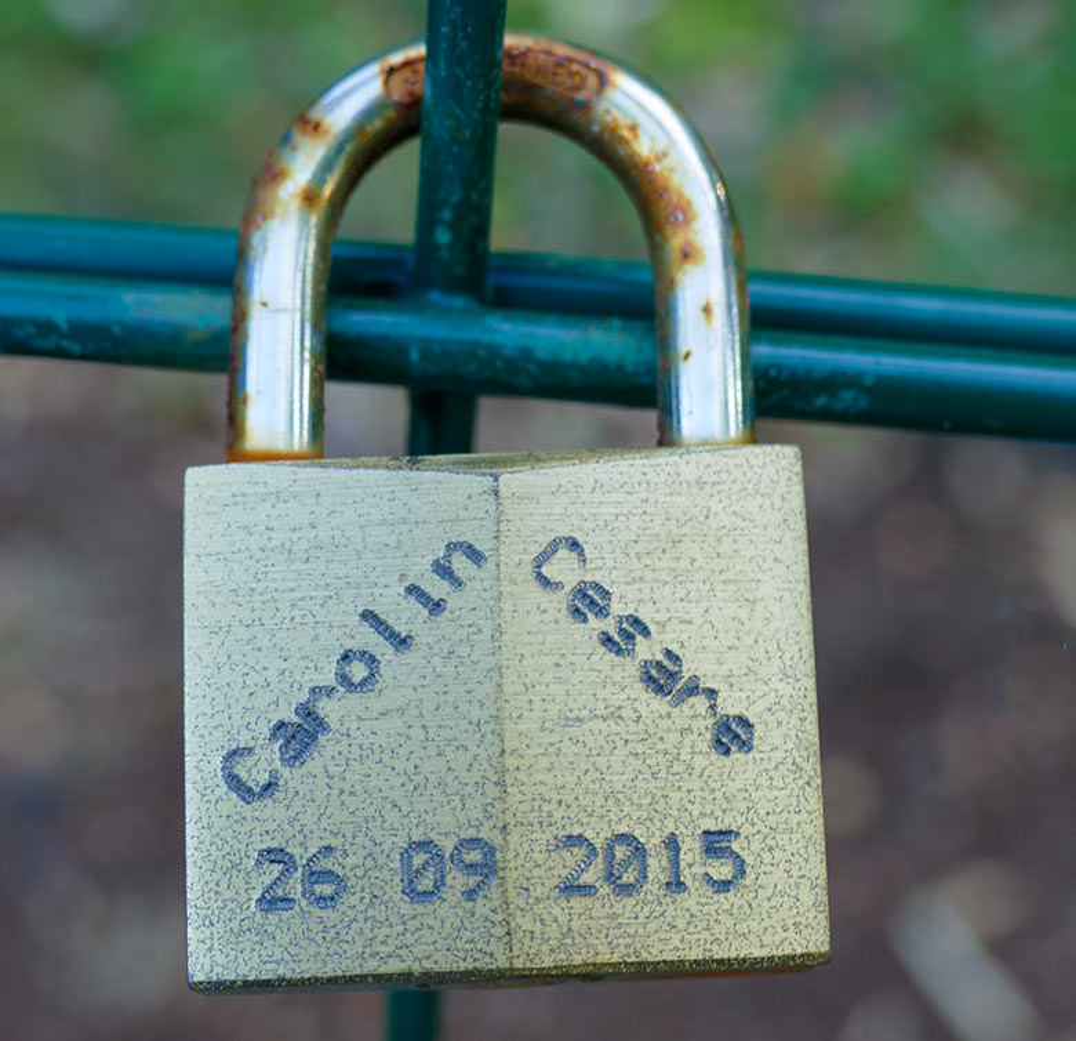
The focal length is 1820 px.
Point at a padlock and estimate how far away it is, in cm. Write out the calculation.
Pixel: (495, 623)
Edges: (502, 982), (509, 36)
Size in the image = √((509 - 502)² + (982 - 36)²) = 946 px
Actual size ≈ 6.0 cm
Depth = focal length · actual size / size in the image = 1820 · 6.0 / 946 = 11.5 cm
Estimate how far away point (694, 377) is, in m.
0.118
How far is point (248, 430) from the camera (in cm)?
11.8
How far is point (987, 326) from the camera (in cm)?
12.3
